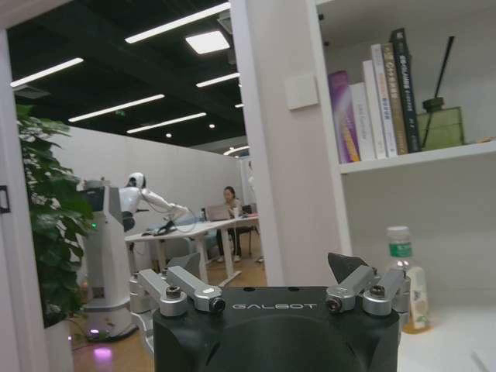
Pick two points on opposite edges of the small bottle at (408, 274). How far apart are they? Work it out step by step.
Physical span ~ 20.5 cm
Endpoints: (398, 226), (420, 332)
Span in pixels = sqrt((420 - 398)**2 + (332 - 226)**2) = 108 px
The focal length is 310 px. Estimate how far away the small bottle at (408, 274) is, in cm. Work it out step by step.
Distance = focal length * physical span / span in pixels = 310 * 20.5 / 108 = 58.8 cm
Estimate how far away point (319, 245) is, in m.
0.876
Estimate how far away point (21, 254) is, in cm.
136.4
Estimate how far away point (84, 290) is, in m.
2.835
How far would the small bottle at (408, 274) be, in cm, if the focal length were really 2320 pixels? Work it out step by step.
Distance = focal length * physical span / span in pixels = 2320 * 20.5 / 108 = 440.4 cm
